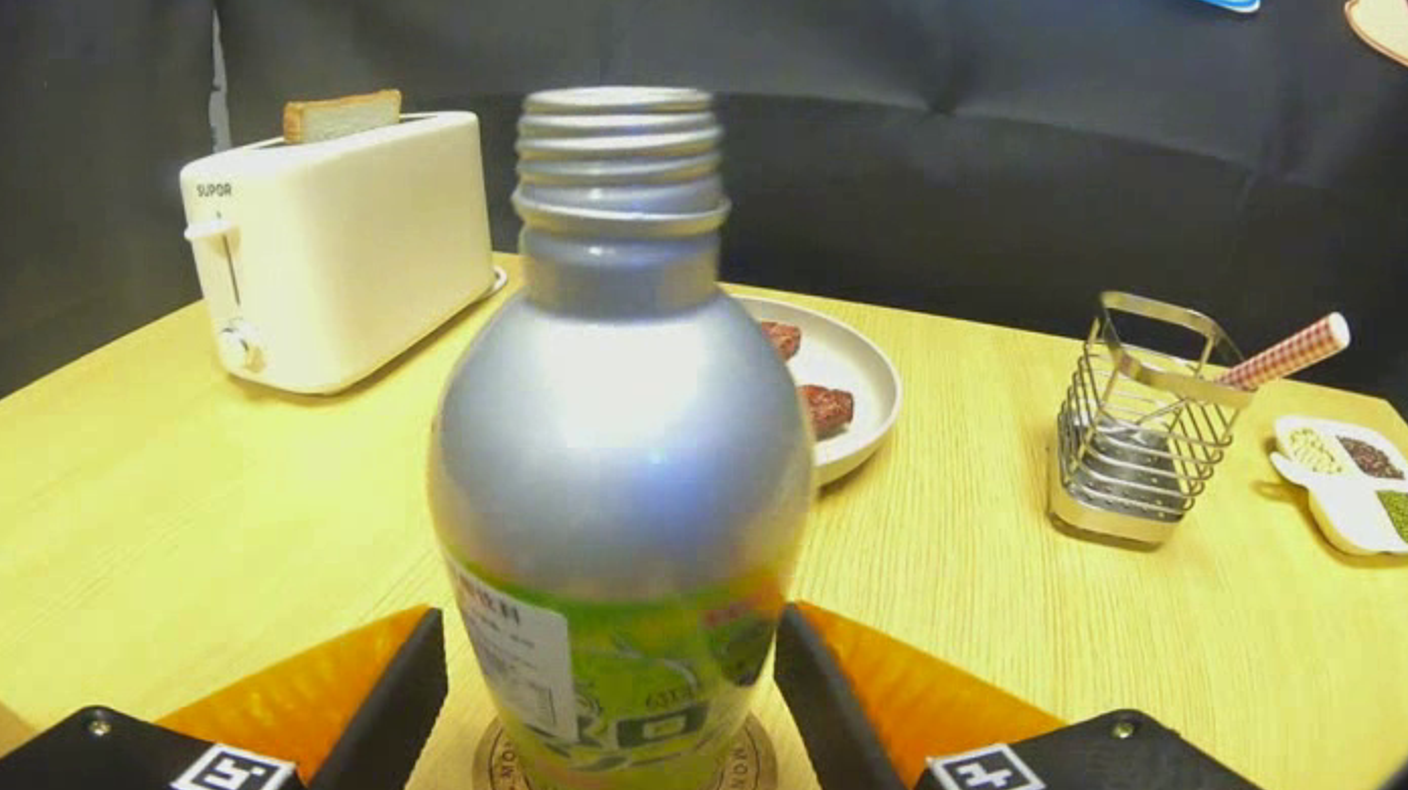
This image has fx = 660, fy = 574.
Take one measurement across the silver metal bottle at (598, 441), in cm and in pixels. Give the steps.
Actual span: about 5.6 cm
Edge pixels: (442, 398), (809, 501)
Apparent span = sqrt((809 - 442)^2 + (501 - 398)^2) = 381 px
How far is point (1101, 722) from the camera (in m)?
0.07
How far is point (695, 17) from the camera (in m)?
0.49
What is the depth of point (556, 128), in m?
0.08
